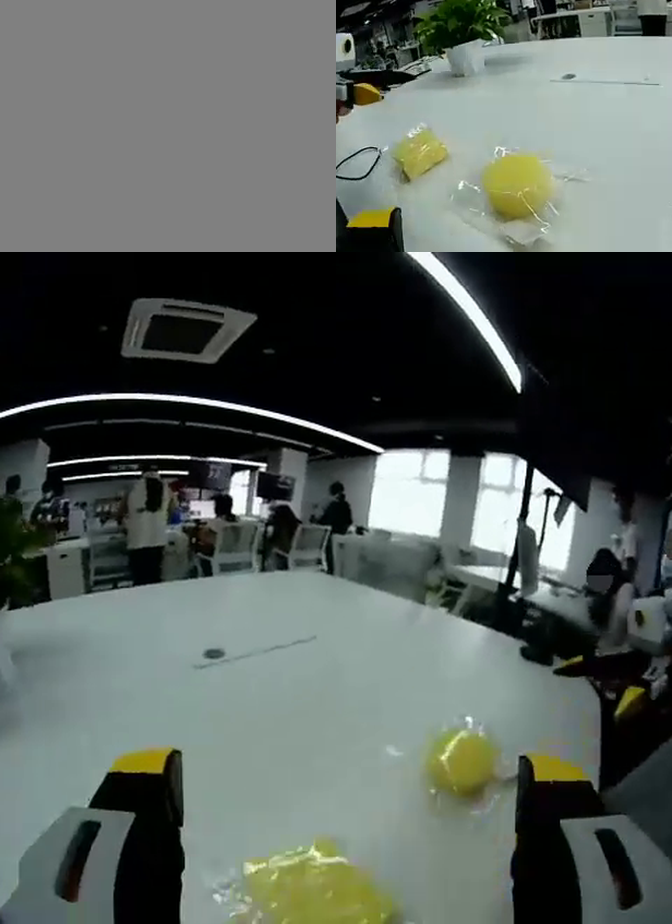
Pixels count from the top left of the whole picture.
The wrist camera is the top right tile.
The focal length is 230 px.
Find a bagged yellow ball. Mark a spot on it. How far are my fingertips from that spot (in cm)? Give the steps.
Where the fingertips would meet: at (557, 203), depth ≈ 12.8 cm
Bagged yellow ball: at (517, 184), depth ≈ 23.9 cm
Ahead = object depth − fingertip depth = 23.9 − 12.8 = 11.1 cm
Right of the fingertips ≈ -3.3 cm
Down from the fingertips ≈ 2.5 cm
Total distance = √(ahead² + right² + down²) = √(11.1² + (-3.3)² + 2.5²) = 11.8 cm
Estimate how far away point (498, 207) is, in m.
0.244
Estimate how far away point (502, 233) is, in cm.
22.5
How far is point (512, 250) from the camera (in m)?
0.202
